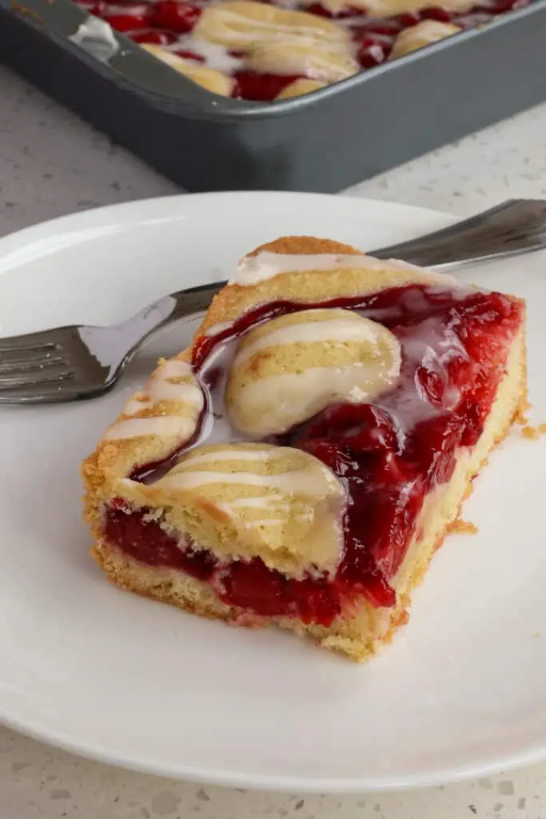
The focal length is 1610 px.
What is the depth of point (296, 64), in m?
0.521
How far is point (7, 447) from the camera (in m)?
0.395
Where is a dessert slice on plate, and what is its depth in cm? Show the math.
Location: (309, 443)
Opposite edges: (133, 590), (496, 293)
Size in the image = sqrt((496 - 133)**2 + (590 - 293)**2) = 469 px
Actual size ~ 10.8 cm
Distance from the camera = focal length * actual size / size in the image = 1610 * 10.8 / 469 = 37.1 cm
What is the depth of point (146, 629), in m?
0.357
